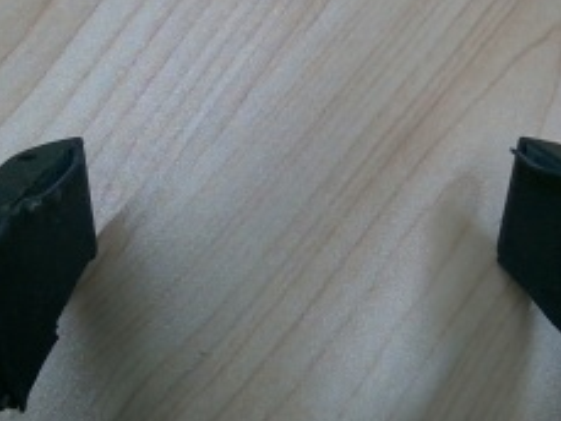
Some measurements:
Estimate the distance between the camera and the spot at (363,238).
The depth is 10.3 cm.
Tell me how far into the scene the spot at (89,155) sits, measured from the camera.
About 10.7 cm from the camera.
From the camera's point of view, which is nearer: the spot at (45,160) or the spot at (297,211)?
The spot at (45,160) is closer to the camera.
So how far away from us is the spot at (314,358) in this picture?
About 9.4 cm.
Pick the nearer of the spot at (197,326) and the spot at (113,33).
The spot at (197,326) is nearer the lens.
